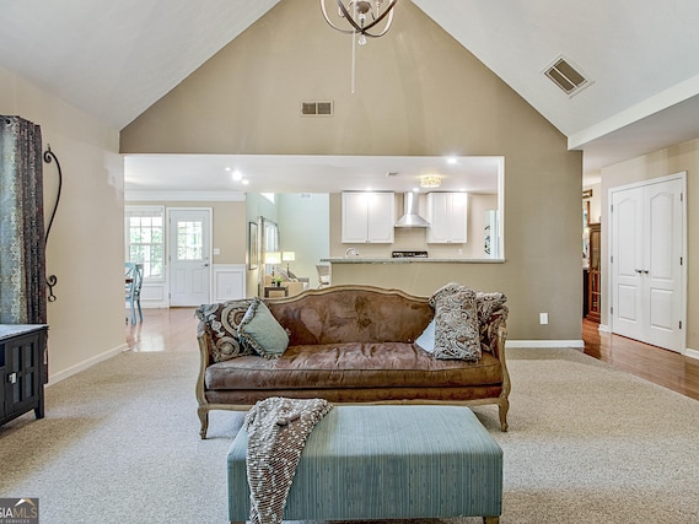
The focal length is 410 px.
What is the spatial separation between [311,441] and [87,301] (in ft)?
11.6

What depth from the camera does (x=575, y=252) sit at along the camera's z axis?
4.94m

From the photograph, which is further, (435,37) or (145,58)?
(435,37)

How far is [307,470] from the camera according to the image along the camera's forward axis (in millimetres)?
1562

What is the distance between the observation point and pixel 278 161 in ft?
16.8

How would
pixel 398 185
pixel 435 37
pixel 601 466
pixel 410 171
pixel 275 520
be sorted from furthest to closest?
pixel 398 185 > pixel 410 171 > pixel 435 37 > pixel 601 466 > pixel 275 520

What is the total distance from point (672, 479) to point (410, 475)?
150 centimetres

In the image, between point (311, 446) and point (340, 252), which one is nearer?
point (311, 446)

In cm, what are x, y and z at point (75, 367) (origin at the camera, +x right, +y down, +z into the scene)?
(-261, 101, 395)

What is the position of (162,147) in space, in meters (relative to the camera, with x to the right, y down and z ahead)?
(-2.15, -1.32, 4.78)

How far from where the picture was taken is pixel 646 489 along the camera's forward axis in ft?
6.49

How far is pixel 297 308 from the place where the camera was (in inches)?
129

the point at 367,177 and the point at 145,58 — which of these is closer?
the point at 145,58

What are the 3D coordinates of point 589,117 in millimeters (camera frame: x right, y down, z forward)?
(2527, -1529, 4321)

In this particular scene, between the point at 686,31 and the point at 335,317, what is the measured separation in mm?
3228

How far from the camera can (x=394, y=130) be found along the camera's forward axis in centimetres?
482

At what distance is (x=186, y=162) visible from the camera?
209 inches

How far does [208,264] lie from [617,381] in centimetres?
739

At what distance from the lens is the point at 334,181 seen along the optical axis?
6.85 m

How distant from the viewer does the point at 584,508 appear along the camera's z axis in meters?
1.83

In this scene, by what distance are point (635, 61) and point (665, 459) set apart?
2990mm

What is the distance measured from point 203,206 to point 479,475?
8065mm

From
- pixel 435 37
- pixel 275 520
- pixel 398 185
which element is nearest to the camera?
pixel 275 520
